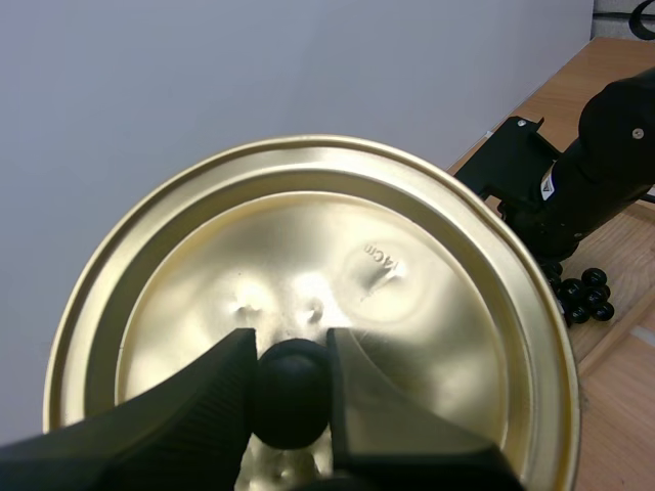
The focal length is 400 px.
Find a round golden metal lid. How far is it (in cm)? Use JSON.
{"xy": [297, 235], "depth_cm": 14.5}
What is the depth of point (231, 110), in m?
0.365
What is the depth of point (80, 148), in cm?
30.9
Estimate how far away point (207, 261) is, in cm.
14.6
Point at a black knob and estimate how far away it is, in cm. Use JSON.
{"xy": [595, 276], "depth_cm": 37.6}
